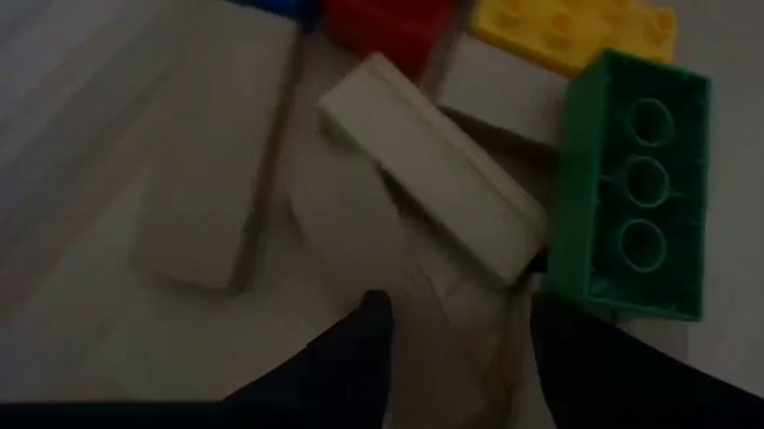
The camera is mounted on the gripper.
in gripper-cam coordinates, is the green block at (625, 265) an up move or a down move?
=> Up.
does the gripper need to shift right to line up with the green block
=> Yes.
